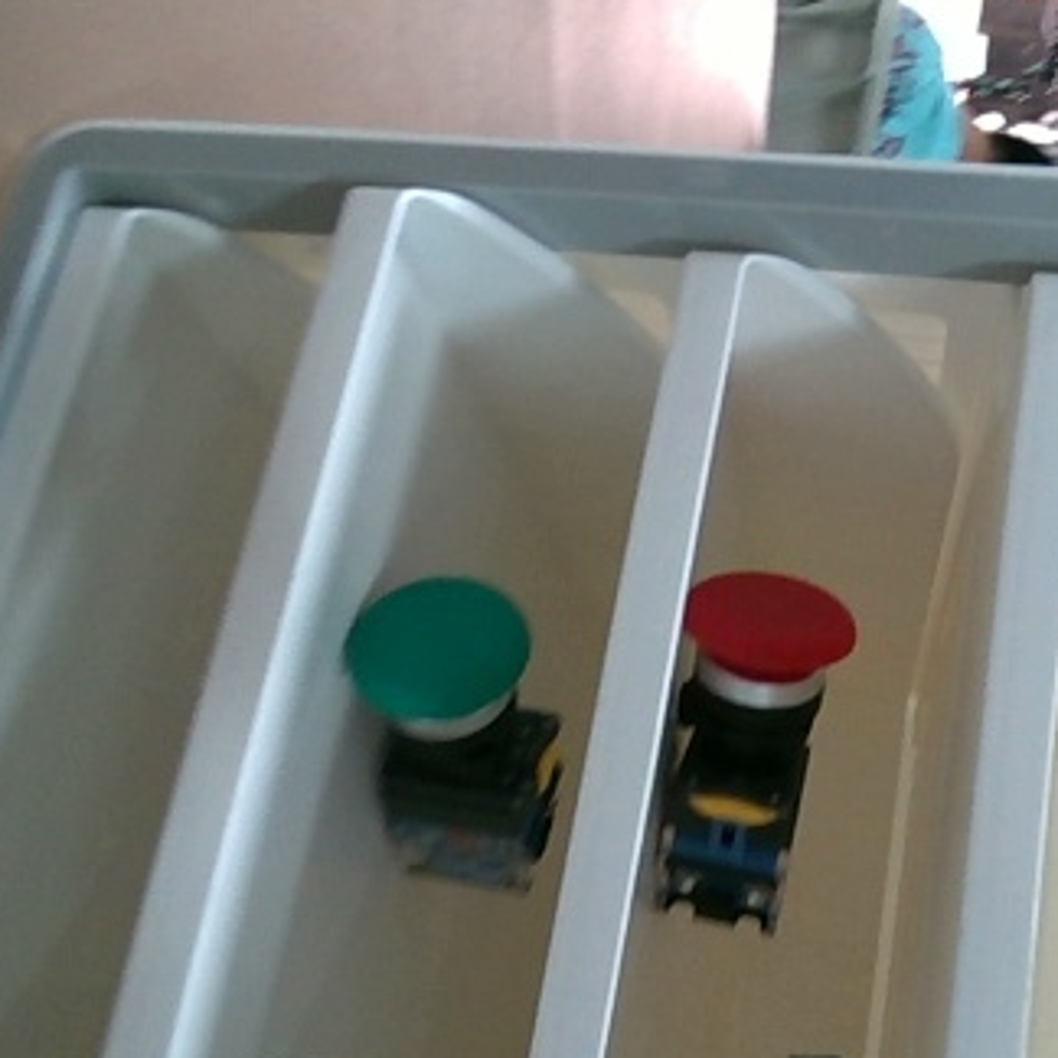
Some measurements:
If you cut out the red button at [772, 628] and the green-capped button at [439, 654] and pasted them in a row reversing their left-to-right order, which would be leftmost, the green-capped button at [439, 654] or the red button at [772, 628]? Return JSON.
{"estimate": "the red button"}
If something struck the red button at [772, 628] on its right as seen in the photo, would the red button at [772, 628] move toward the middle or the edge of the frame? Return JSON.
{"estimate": "the middle"}
